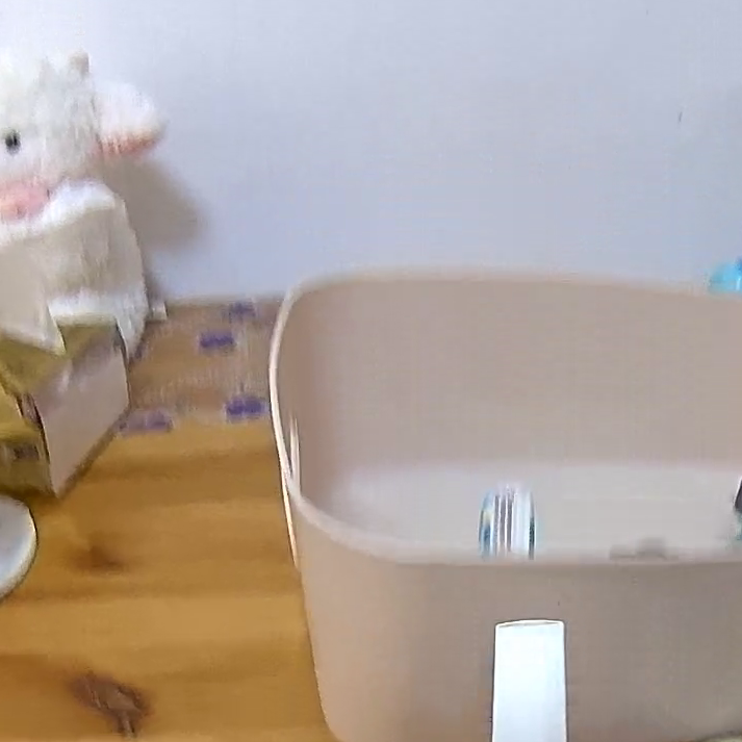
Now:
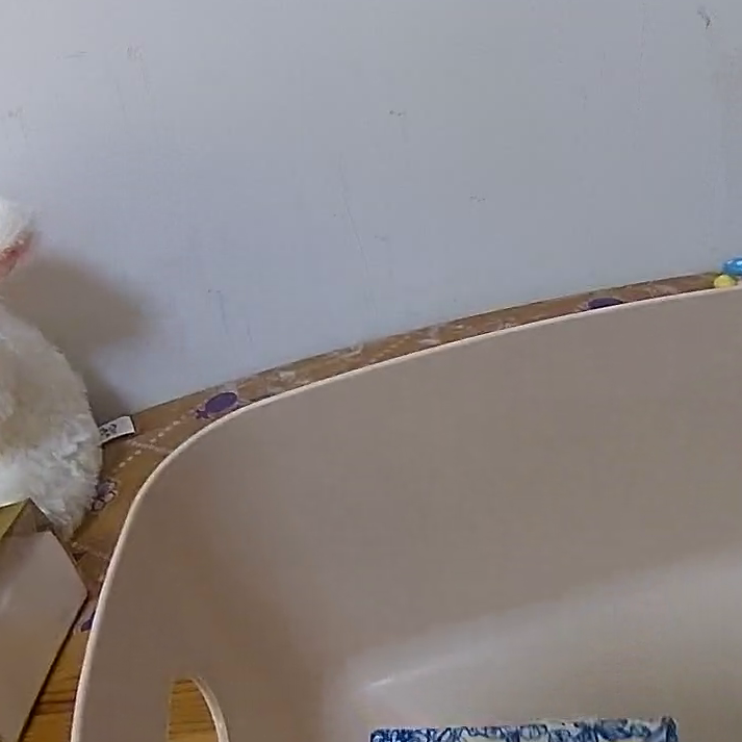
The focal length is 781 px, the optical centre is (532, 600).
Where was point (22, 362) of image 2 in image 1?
[115, 229]
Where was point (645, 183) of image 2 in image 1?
[600, 226]
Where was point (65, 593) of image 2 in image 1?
[117, 401]
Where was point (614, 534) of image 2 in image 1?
[544, 423]
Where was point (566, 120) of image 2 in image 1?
[556, 165]
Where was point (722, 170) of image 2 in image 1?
[660, 229]
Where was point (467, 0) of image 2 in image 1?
[513, 59]
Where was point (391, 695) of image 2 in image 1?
[373, 499]
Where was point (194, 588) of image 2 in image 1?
[297, 365]
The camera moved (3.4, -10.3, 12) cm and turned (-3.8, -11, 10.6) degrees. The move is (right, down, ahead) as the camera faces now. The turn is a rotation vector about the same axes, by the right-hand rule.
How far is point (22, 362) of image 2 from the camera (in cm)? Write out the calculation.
Same point in image 1: (115, 229)
Lens distortion: too large to triangulate
Depth by eye ≈ 33.4 cm
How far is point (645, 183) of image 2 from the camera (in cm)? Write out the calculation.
Same point in image 1: (600, 226)
Lens distortion: too large to triangulate
Depth by eye ≈ 44.5 cm
